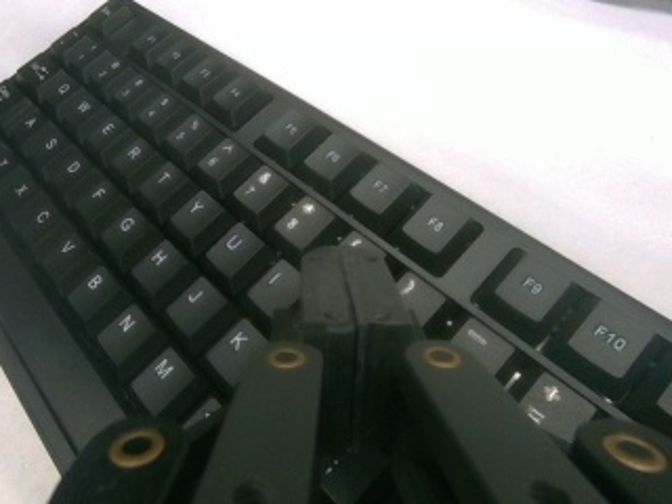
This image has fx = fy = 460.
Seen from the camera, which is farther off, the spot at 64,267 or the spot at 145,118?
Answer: the spot at 145,118
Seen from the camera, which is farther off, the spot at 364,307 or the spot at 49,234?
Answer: the spot at 49,234
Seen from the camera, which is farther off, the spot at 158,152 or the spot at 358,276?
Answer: the spot at 158,152
